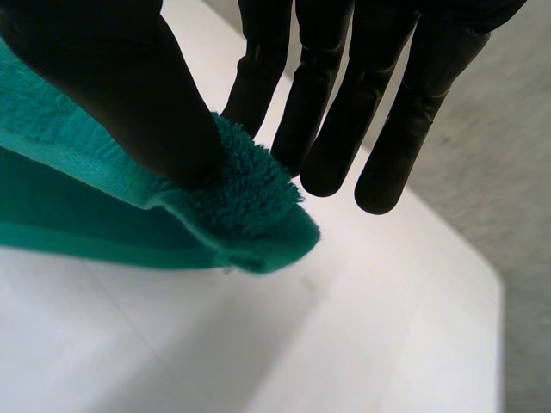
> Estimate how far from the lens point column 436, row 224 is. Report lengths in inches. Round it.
Approximately 23 in.
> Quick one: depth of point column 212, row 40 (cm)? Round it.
It's about 62 cm away.
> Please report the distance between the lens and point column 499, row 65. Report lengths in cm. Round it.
Looks like 51 cm.
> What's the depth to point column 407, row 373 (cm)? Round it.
Maybe 33 cm.
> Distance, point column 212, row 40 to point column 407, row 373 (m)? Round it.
About 0.60 m, straight-line.
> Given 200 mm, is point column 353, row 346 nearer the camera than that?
no
